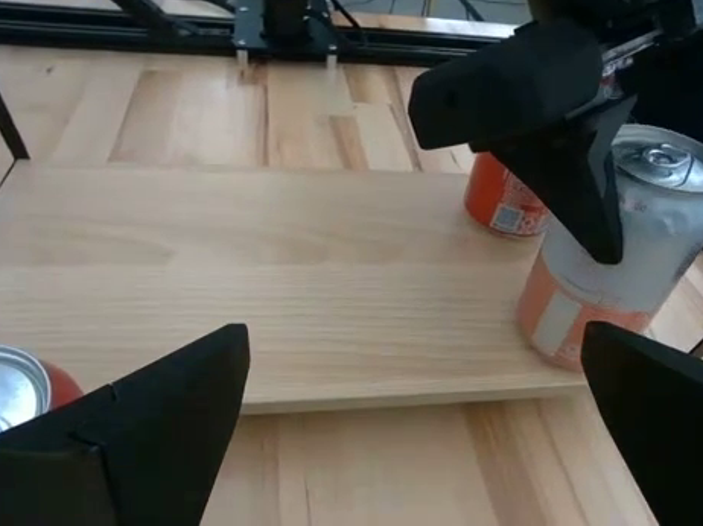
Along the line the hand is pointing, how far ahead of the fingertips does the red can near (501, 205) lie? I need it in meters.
Approx. 0.229 m
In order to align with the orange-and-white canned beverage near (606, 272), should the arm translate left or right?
Right
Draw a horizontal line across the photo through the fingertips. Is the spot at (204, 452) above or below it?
Below
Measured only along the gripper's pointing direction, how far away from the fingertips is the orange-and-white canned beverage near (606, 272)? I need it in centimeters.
Approx. 12.1 cm
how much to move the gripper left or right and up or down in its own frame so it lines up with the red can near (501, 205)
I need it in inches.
Right by 2.9 in, down by 1.2 in
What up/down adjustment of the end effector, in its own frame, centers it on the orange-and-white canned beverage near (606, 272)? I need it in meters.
Down by 0.034 m
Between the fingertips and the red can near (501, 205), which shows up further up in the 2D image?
The red can near (501, 205)
